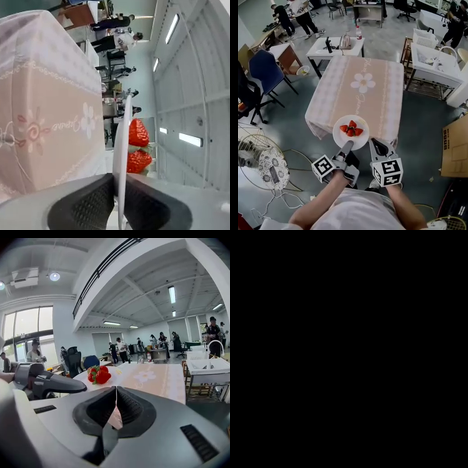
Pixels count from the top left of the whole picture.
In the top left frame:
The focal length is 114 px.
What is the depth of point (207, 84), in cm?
209.8
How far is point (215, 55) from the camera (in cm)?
165.9
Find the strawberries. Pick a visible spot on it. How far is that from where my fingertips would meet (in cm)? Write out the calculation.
Where the fingertips would meet: pixel (124, 170), depth ≈ 11.0 cm
Strawberries: pixel (135, 133), depth ≈ 13.6 cm
Forward = object depth − fingertip depth = 13.6 − 11.0 = 2.6 cm
Right of the fingertips ≈ 1.5 cm
Down from the fingertips ≈ -3.5 cm
Total distance = √(forward² + right² + down²) = √(2.6² + 1.5² + (-3.5)²) = 4.6 cm
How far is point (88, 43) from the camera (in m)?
1.162
